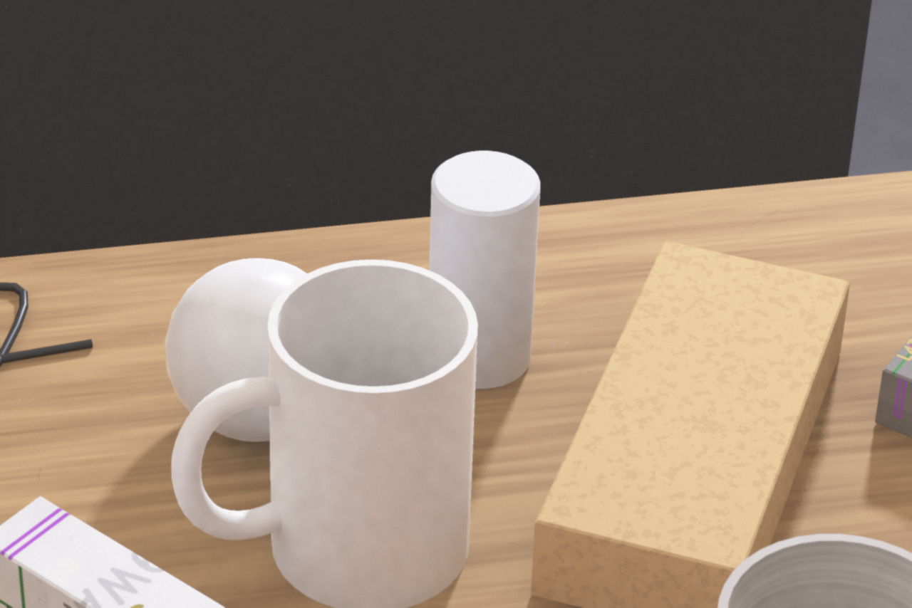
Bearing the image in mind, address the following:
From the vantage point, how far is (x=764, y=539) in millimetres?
1034

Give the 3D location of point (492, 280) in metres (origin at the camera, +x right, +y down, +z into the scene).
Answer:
(0.013, -0.008, 1.084)

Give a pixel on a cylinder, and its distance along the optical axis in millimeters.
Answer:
(489, 253), 1076 millimeters

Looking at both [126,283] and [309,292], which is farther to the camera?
[126,283]

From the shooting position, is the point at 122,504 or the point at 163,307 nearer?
the point at 122,504

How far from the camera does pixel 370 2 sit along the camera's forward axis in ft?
5.071

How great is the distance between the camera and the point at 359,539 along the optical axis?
100.3cm

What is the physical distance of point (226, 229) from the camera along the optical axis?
1621mm

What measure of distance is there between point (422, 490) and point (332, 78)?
0.606 metres

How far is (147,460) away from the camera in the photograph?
108.2 centimetres

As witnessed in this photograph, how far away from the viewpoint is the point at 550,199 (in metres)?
1.651

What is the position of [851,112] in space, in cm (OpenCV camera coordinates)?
(22.0, -10.7, 165.3)

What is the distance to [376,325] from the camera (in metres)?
1.031

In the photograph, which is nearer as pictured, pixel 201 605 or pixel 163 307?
pixel 201 605

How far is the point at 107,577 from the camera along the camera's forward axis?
93.6 cm

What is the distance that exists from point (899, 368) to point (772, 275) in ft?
0.203

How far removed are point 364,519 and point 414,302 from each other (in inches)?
3.08

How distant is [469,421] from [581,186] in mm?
659
